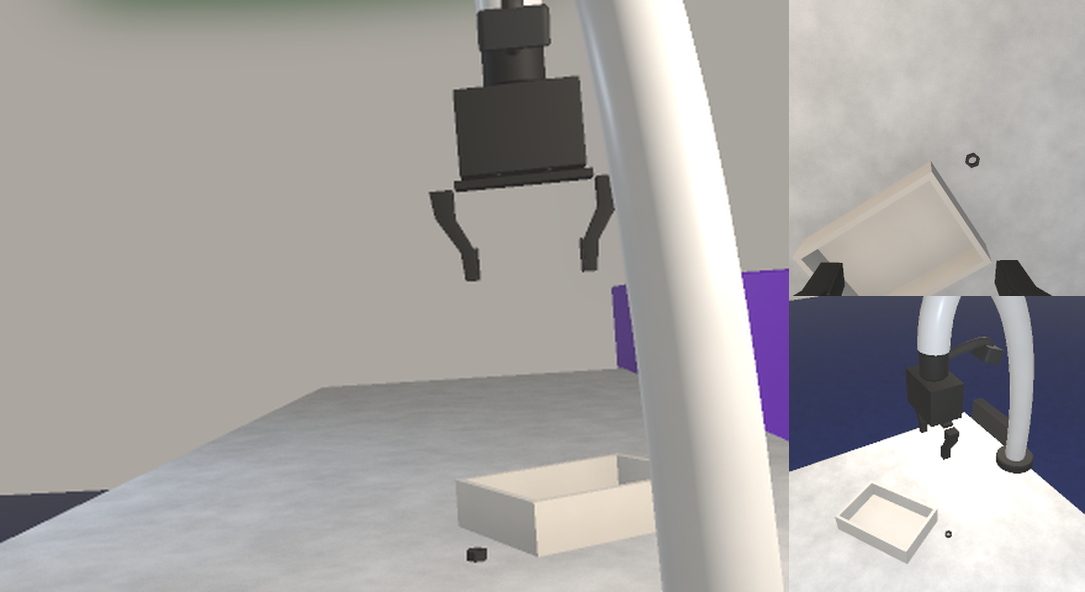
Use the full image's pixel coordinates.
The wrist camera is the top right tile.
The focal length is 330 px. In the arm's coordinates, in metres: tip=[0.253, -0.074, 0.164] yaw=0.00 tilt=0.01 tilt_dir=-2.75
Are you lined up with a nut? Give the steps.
Nut: at (972, 164)
Spot straight below the gripper: (921, 162)
Gap right in the picture ≈ 0.051 m
Gap up in the picture ≈ -0.002 m
Picture right, in the arm's axes = (cos(yaw), sin(yaw)) = (cos(0.00), sin(0.00)) = (1.000, 0.000)
Picture up, in the arm's axes = (-sin(yaw), cos(yaw)) = (0.000, 1.000)
Move = gap right * picture right + gap up * picture up = 0.051 * (1.000, 0.000) + (-0.002) * (0.000, 1.000) = (0.051, -0.002) m
Goal = tip + move = (0.253, -0.074) + (0.051, -0.002) = (0.304, -0.076) m
Length of the move = sqrt(0.051^2 + (-0.002)^2) = 0.051 m
Lined up (within 0.02 m)? 0.051 >= 0.02, so no
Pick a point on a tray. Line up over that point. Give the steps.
Tray: at (897, 248)
Spot straight below the gripper: (921, 162)
Gap right in the picture ≈ -0.027 m
Gap up in the picture ≈ -0.099 m
Picture right, in the arm's axes = (cos(yaw), sin(yaw)) = (cos(0.00), sin(0.00)) = (1.000, 0.000)
Picture up, in the arm's axes = (-sin(yaw), cos(yaw)) = (0.000, 1.000)
Move = gap right * picture right + gap up * picture up = -0.027 * (1.000, 0.000) + (-0.099) * (0.000, 1.000) = (-0.027, -0.099) m
Goal = tip + move = (0.253, -0.074) + (-0.027, -0.099) = (0.226, -0.173) m
Length of the move = sqrt((-0.027)^2 + (-0.099)^2) = 0.103 m
Lined up before the move (within 0.02 m)? 0.103 >= 0.02, so no
